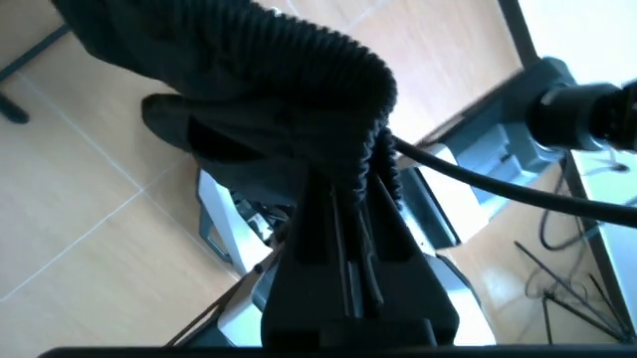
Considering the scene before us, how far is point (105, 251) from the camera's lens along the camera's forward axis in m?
1.161

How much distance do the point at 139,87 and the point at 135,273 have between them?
682mm

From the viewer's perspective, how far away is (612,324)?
7.424 feet

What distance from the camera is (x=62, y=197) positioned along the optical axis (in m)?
1.083

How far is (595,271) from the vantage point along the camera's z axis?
2.206 meters

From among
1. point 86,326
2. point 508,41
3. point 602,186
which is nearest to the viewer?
point 86,326

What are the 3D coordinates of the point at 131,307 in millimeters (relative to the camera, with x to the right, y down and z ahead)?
(-691, 494, 1229)

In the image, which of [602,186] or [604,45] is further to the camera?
[602,186]

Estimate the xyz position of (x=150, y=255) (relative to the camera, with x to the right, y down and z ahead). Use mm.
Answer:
(-610, 288, 1216)

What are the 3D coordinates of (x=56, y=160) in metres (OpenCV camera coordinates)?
(-0.840, -0.058, 1.056)

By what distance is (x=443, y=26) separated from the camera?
4.555 ft

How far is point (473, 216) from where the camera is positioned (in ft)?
1.442

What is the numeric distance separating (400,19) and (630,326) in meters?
2.640

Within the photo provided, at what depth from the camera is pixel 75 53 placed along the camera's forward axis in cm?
101.1

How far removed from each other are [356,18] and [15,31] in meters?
1.104

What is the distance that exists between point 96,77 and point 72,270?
26.66 inches

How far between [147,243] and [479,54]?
1.619 m

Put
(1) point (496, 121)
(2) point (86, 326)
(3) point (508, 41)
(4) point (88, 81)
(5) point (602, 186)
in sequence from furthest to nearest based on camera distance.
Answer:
(5) point (602, 186) > (3) point (508, 41) > (2) point (86, 326) > (4) point (88, 81) > (1) point (496, 121)

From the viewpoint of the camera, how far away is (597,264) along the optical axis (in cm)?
219.7

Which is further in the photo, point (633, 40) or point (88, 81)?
point (633, 40)

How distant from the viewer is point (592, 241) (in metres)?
2.076

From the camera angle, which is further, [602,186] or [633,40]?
[602,186]

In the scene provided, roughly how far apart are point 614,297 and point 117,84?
3158 millimetres
